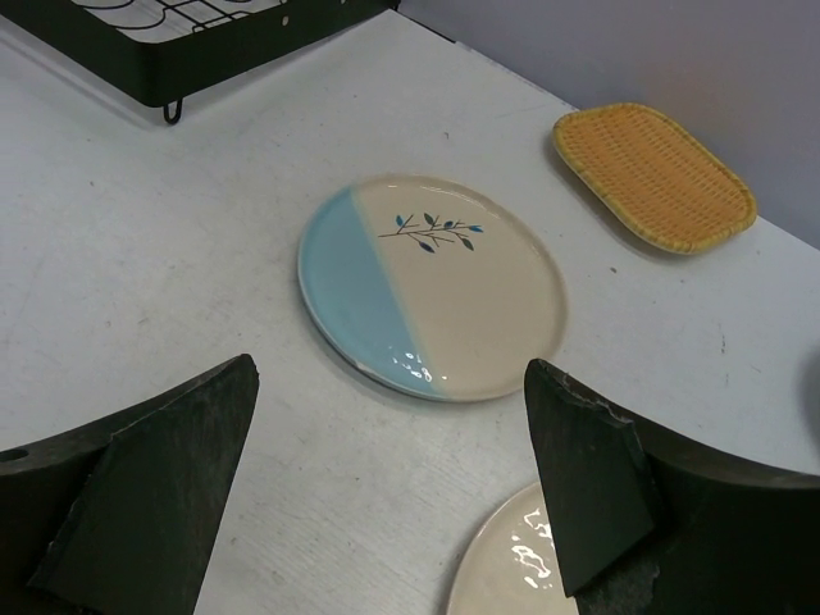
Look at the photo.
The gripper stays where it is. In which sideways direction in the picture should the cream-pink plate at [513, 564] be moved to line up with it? Left.
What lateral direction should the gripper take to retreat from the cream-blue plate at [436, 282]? Left.
